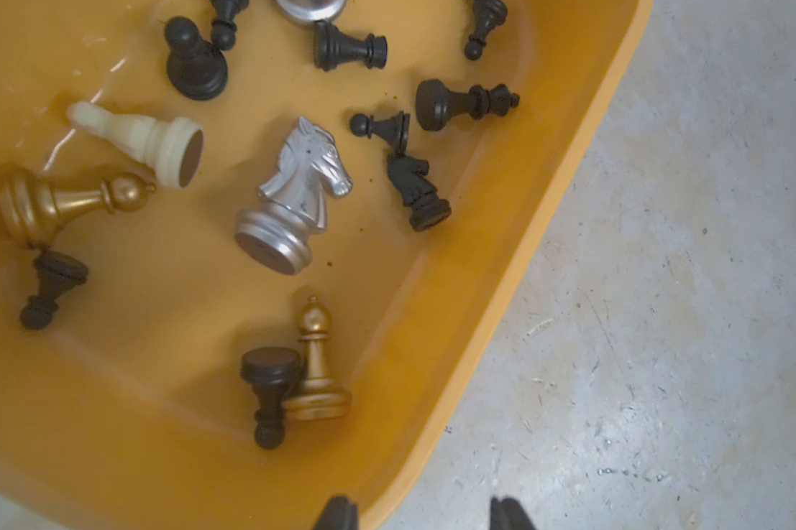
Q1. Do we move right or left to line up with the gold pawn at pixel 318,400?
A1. left

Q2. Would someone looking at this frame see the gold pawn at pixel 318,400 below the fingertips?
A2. no

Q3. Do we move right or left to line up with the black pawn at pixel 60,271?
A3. left

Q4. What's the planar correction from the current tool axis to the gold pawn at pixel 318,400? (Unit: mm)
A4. left: 30 mm and down: 35 mm

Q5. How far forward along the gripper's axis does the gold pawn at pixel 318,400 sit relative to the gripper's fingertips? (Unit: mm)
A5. 62 mm

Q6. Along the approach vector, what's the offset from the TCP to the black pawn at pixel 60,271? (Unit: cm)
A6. 7.4 cm

